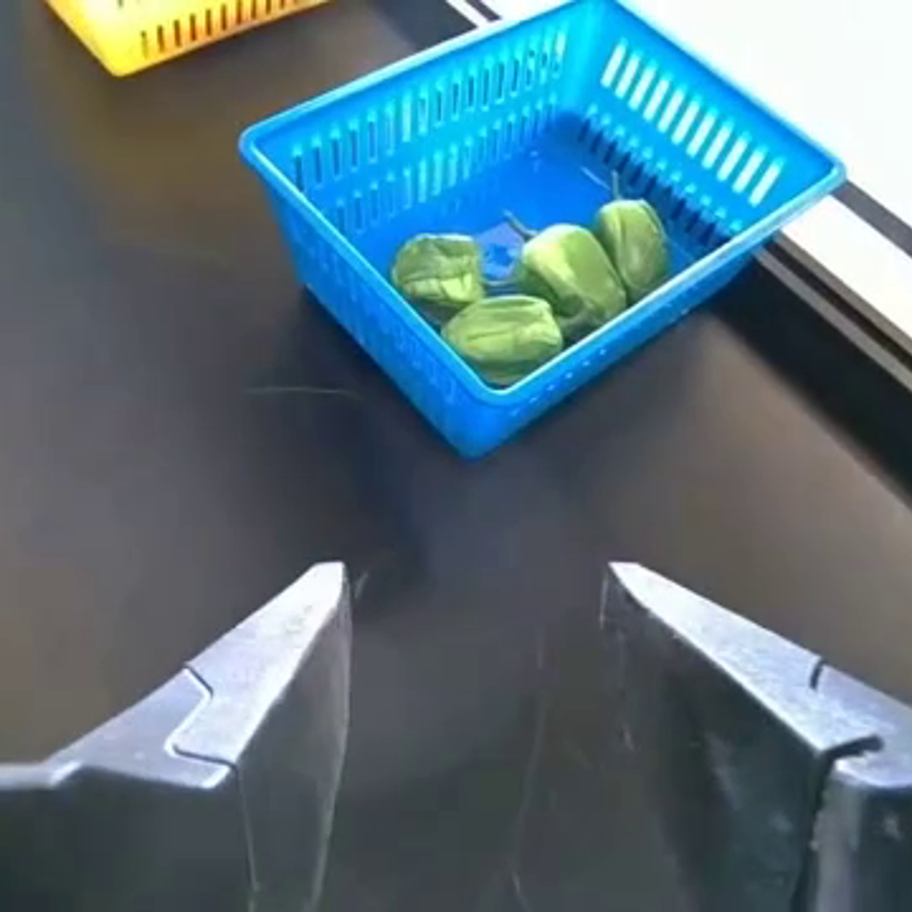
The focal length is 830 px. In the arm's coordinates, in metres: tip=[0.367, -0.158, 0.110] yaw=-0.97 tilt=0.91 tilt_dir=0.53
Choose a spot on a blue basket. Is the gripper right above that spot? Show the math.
Blue basket: at (538, 176)
Spot straight below the gripper: (414, 770)
Offset right in the picture ≈ 0.045 m
Offset up in the picture ≈ 0.211 m
Picture right, in the arm's axes = (cos(yaw), sin(yaw)) = (cos(-0.97), sin(-0.97)) = (0.565, -0.825)
Picture up, in the arm's axes = (-sin(yaw), cos(yaw)) = (0.825, 0.565)
Move = offset right * picture right + offset up * picture up = 0.045 * (0.565, -0.825) + 0.211 * (0.825, 0.565) = (0.199, 0.082) m
New position = tip + move = (0.367, -0.158) + (0.199, 0.082) = (0.566, -0.076) m
Length of the move = sqrt(0.199^2 + 0.082^2) = 0.215 m
Lined up (within 0.02 m)? 0.215 >= 0.02, so no
